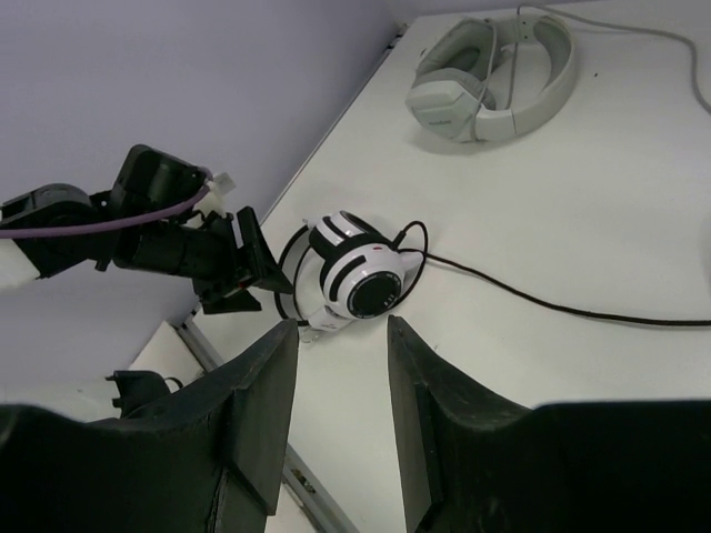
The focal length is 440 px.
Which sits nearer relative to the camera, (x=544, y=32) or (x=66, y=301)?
(x=544, y=32)

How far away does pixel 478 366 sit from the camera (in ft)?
1.41

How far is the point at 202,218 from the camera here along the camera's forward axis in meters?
0.47

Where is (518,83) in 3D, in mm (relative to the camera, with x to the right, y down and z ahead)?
(212, -246, 577)

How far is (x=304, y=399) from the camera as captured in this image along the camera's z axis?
53.1 cm

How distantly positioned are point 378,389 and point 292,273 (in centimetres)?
24.8

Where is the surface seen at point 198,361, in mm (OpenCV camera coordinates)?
(-249, 143, 683)

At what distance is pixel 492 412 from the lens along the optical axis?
6.9cm

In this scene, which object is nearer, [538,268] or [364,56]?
[538,268]

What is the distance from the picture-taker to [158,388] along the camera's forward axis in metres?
0.52

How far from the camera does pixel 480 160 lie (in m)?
0.56

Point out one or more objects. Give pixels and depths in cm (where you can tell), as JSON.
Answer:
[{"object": "headphones", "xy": [361, 273], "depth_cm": 46.0}, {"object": "cable", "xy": [558, 308]}]

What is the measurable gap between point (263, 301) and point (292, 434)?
8.63 inches

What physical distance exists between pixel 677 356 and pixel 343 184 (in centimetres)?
49.1

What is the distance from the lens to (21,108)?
22.99 inches

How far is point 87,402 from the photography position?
0.46 meters

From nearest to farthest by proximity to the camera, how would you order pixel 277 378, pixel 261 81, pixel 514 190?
pixel 277 378 → pixel 514 190 → pixel 261 81

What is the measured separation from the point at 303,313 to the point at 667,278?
414 millimetres
